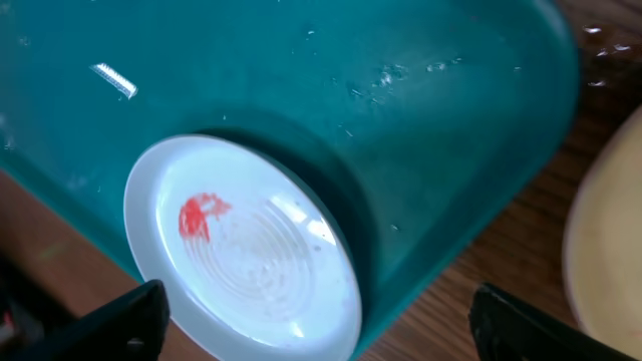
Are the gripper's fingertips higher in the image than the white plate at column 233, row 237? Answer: no
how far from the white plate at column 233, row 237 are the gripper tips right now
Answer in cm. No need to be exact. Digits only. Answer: 14
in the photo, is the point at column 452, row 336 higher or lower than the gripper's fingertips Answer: lower
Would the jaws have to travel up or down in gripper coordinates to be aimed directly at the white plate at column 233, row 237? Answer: down
